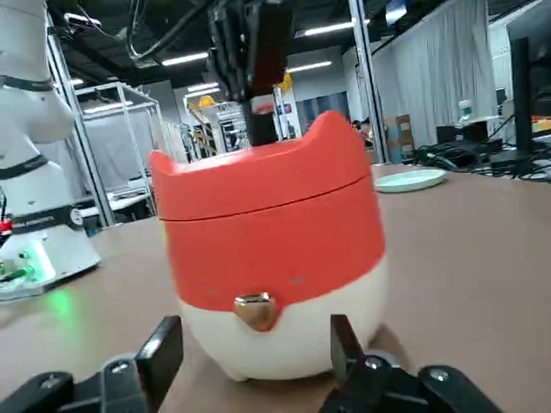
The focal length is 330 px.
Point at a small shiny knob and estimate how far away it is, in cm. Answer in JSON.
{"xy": [256, 310], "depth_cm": 20.2}
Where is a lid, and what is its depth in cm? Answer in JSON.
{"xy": [284, 172], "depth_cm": 19.2}
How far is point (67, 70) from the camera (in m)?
1.260
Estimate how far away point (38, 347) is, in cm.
41.6
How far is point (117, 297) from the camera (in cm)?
53.0
